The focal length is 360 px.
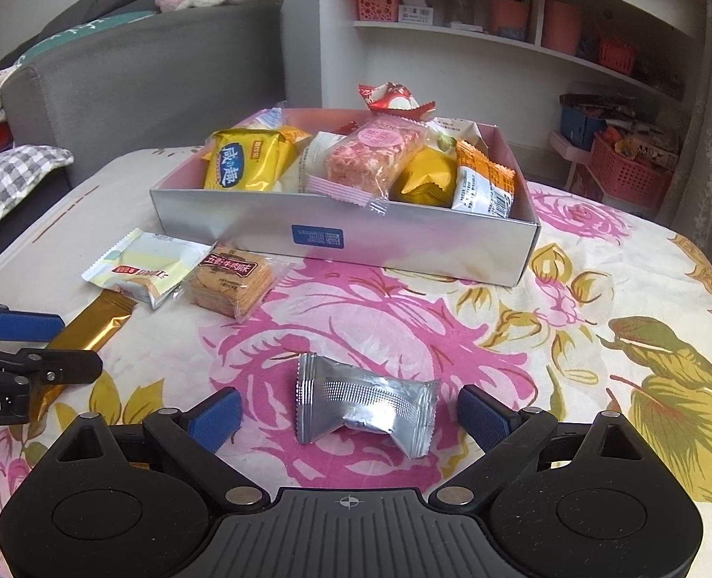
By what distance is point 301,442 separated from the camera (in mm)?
134

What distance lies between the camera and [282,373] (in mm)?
162

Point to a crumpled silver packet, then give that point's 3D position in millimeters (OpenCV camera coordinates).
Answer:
(365, 405), at (3, 43, 130)

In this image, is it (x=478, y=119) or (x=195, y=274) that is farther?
(x=478, y=119)

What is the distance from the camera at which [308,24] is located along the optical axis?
0.884 meters

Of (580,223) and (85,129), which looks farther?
(85,129)

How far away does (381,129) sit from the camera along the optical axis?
0.701 feet

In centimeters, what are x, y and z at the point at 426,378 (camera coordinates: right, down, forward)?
(3.3, 4.1, 16.1)

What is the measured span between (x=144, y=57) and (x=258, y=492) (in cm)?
70.8

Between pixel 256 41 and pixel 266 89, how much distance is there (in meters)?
0.155

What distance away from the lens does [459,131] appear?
276 millimetres

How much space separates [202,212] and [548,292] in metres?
0.229

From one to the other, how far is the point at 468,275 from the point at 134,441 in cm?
18.8

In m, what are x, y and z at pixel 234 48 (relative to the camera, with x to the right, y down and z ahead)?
(-0.290, -0.590, 0.697)

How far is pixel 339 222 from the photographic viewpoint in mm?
201

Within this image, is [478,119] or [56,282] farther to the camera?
[478,119]

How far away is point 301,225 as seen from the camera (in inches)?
8.17

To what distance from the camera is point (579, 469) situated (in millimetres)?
55
